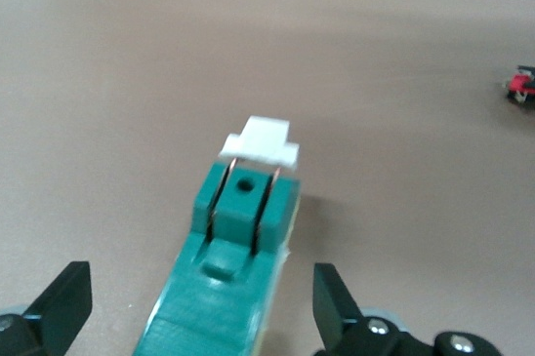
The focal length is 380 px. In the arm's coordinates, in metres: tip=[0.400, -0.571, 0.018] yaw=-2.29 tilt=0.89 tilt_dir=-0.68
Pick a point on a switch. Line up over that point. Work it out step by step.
Switch: pixel (223, 294)
Going straight down, the gripper lands at: (201, 284)
Error right in the picture ≈ 0.010 m
Error up in the picture ≈ -0.006 m
Picture right, in the arm's axes = (cos(yaw), sin(yaw)) = (cos(-2.29), sin(-2.29)) = (-0.659, -0.752)
Picture up, in the arm's axes = (-sin(yaw), cos(yaw)) = (0.752, -0.659)
Move = error right · picture right + error up · picture up = 0.010 · (-0.659, -0.752) + (-0.006) · (0.752, -0.659) = (-0.011, -0.004) m
New position = tip + move = (0.400, -0.571) + (-0.011, -0.004) = (0.389, -0.575) m
Distance to move = √((-0.011)² + (-0.004)²) = 0.012 m
Already lined up (within 0.02 m)? 0.012 < 0.02, so yes
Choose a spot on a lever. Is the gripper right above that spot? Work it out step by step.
Lever: pixel (260, 142)
Going straight down, the gripper lands at: (201, 284)
Error right in the picture ≈ 0.030 m
Error up in the picture ≈ 0.070 m
Picture right, in the arm's axes = (cos(yaw), sin(yaw)) = (cos(-2.29), sin(-2.29)) = (-0.659, -0.752)
Picture up, in the arm's axes = (-sin(yaw), cos(yaw)) = (0.752, -0.659)
Move = error right · picture right + error up · picture up = 0.030 · (-0.659, -0.752) + 0.070 · (0.752, -0.659) = (0.033, -0.069) m
New position = tip + move = (0.400, -0.571) + (0.033, -0.069) = (0.433, -0.640) m
Distance to move = √(0.033² + (-0.069)²) = 0.076 m
Lined up (within 0.02 m)? 0.076 ≥ 0.02, so no
